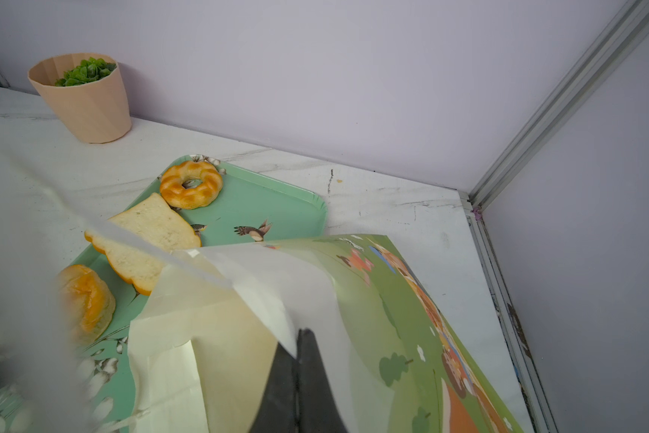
**Would the yellow bun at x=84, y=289 have to move leftward in the picture to reach its centre?
A. yes B. no**
B. no

**Should I tell a person facing the camera to turn to their left from the yellow bun to find the donut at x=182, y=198?
A. no B. yes**
B. yes

**If this image were displayed mirrored, would the donut show up on the left or right half?
A. left B. right**
B. right

**With y measured upward from the image's bottom edge, is the y of the donut less than the y of the yellow bun?
A. no B. yes**
A. no

**Plotting raw top-origin pixel (x, y) centers on a standard y-up chart, which point sits nearer the chart's bottom, the donut or the yellow bun?
A. the donut B. the yellow bun**
A. the donut

